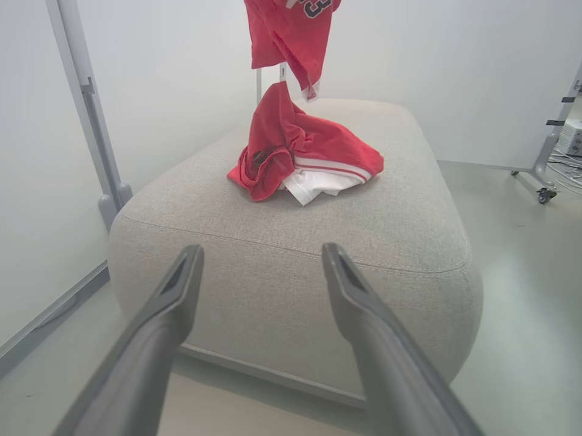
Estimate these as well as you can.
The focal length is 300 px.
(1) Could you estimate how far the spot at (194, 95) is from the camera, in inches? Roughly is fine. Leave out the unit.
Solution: 43
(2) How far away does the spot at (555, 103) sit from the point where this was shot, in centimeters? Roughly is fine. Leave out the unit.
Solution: 129
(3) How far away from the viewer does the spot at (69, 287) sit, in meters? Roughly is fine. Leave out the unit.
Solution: 0.66
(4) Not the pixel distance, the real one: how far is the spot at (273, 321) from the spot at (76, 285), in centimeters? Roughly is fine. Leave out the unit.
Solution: 57
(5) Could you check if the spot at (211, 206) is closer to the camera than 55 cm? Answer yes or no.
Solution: yes
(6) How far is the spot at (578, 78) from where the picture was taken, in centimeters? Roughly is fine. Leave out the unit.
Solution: 121
